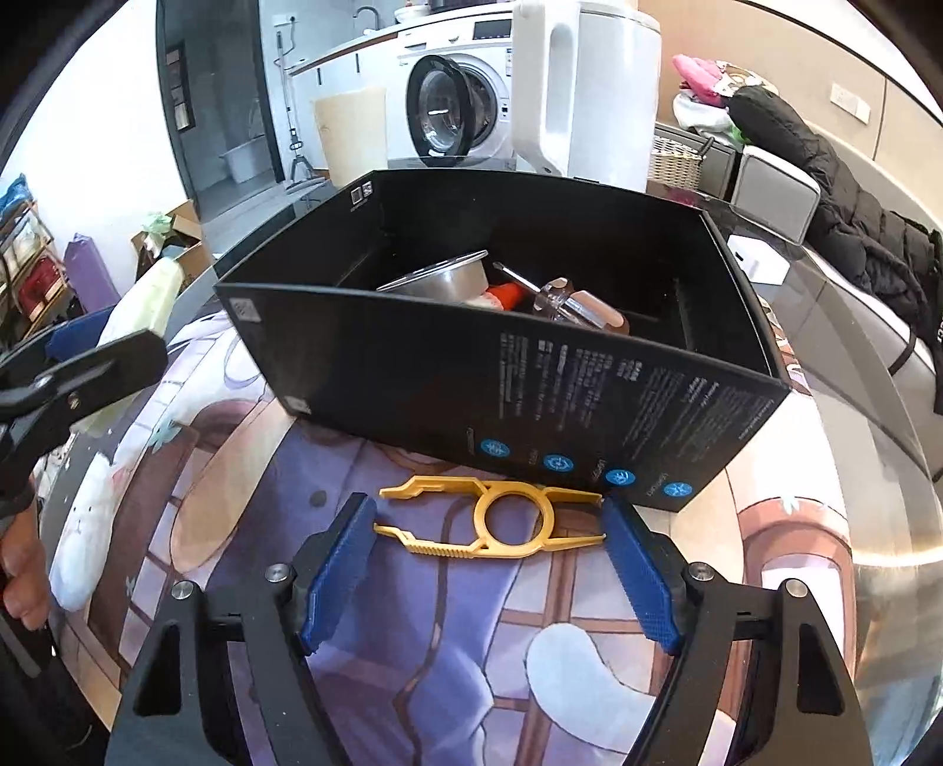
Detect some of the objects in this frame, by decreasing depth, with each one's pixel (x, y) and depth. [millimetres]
wicker basket: [674, 164], 648 mm
screwdriver: [558, 300], 158 mm
black cardboard box: [656, 413], 84 mm

